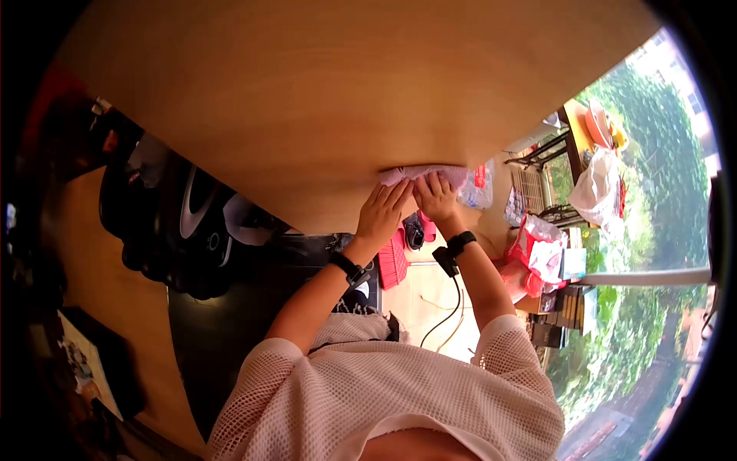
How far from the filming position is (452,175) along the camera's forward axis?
1.105 feet

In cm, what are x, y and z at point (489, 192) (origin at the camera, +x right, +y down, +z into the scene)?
(74.2, -23.4, 129.6)

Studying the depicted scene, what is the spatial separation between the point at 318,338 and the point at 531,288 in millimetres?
1274

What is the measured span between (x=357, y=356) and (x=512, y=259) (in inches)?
54.06

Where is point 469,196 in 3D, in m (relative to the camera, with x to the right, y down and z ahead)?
(0.638, -0.216, 1.374)

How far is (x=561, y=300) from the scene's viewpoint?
115.0cm

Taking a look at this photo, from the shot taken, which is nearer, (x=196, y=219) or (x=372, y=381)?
(x=372, y=381)

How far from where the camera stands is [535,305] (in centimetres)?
118.0

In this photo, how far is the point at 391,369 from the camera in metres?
0.238

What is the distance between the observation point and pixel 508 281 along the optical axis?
1193 mm

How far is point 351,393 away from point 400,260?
1173 mm

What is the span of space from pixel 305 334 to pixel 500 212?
1611 mm

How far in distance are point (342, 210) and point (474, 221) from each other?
3.058 feet

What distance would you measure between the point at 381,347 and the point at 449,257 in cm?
24.0

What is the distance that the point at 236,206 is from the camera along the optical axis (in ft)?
3.592

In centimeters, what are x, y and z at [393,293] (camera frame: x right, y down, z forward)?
(14.9, 36.7, 134.8)

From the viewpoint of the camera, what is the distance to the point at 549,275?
1100mm

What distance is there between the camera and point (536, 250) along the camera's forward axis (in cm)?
103.1

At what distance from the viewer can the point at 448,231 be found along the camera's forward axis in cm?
45.0
